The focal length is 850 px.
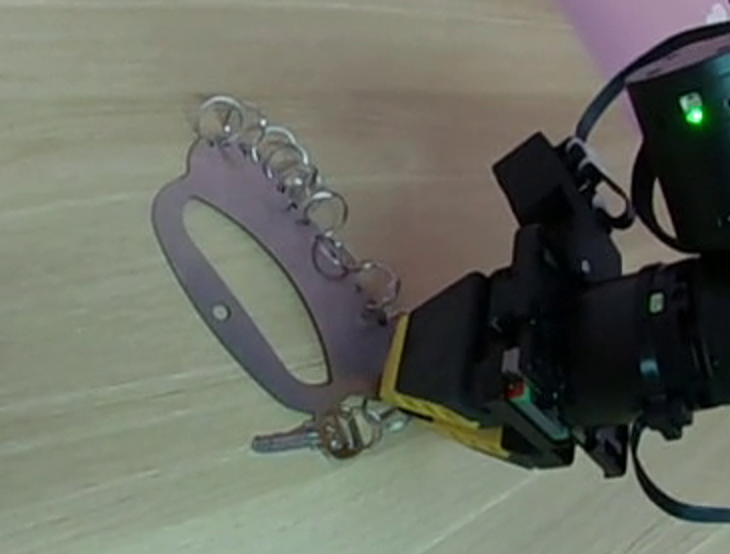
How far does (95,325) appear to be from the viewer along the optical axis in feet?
1.027

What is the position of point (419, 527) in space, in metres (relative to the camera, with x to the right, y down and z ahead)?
(0.026, 0.109, 0.355)

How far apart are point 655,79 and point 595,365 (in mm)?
105

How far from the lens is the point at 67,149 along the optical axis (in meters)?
0.344

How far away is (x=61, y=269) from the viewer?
0.316 m

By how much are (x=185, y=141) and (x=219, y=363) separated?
0.367 ft

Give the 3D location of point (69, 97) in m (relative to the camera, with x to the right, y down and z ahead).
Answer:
(-0.133, -0.081, 0.358)

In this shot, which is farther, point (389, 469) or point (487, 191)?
point (487, 191)

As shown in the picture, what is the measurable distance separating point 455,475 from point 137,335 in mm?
160

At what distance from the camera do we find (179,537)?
292 millimetres

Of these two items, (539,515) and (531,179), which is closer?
(531,179)

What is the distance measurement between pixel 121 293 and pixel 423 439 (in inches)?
5.97

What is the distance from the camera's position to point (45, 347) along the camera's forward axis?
0.975ft

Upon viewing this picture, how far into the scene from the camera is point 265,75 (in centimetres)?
43.9

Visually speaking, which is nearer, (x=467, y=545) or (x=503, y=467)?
(x=467, y=545)

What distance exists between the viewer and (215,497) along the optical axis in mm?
308

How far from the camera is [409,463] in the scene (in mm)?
370

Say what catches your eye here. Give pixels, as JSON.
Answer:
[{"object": "keyring", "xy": [233, 269]}]
